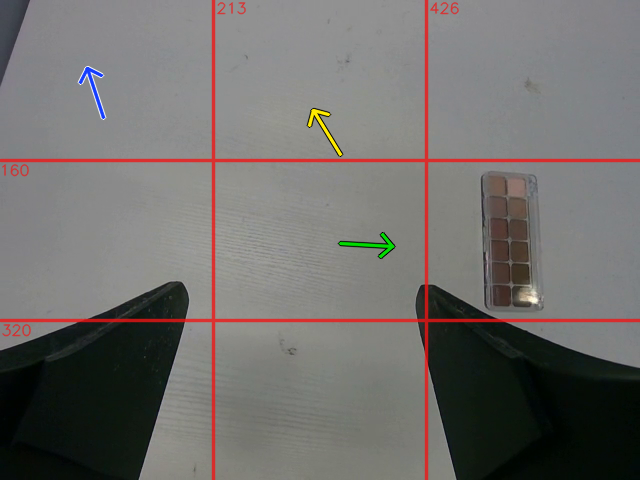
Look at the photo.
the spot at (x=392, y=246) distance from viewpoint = 34.3 cm
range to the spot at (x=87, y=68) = 33.3 cm
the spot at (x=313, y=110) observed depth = 35.3 cm
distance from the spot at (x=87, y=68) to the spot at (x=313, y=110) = 19.8 cm
